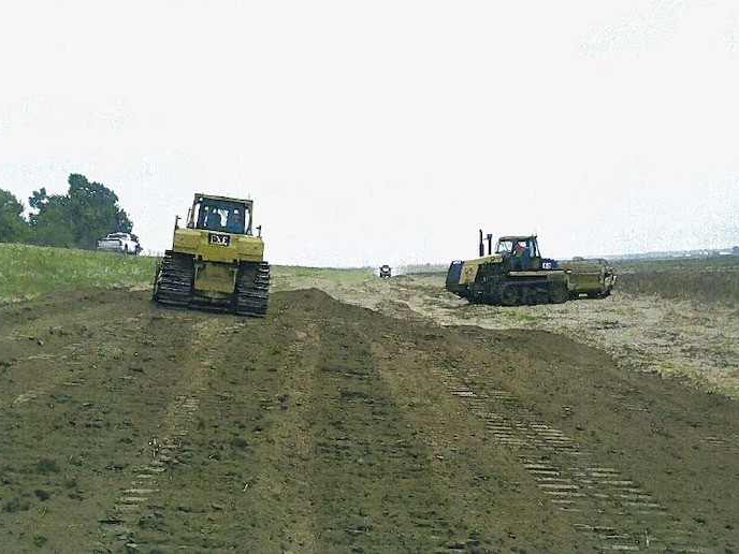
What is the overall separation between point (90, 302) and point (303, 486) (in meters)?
17.1

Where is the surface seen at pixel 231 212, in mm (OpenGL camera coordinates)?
(-3688, 1735, -20772)

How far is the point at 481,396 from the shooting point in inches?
424

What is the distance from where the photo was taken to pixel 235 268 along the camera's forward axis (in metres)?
18.9

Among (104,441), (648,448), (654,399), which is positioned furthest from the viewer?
(654,399)

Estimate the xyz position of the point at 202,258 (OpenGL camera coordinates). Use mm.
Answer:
(-4017, 451, -18686)

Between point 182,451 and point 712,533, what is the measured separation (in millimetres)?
4457

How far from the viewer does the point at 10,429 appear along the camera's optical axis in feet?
24.2

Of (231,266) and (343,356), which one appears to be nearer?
(343,356)

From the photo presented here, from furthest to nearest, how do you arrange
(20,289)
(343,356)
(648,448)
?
1. (20,289)
2. (343,356)
3. (648,448)

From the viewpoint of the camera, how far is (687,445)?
8.78 m

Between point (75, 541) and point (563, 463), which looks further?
point (563, 463)

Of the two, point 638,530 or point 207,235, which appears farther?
point 207,235

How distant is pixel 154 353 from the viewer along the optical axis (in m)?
12.4

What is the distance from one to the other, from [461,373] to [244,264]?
26.0 ft

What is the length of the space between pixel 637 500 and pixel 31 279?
2562cm

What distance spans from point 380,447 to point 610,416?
380 centimetres

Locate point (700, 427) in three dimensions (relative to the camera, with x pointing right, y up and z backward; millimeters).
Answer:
(4102, -1869, -9751)

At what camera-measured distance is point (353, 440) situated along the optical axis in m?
7.89

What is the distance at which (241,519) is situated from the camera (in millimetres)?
5498

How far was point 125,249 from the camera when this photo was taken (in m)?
55.6

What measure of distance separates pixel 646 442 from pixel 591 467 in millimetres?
1495

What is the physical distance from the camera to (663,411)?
10584 millimetres
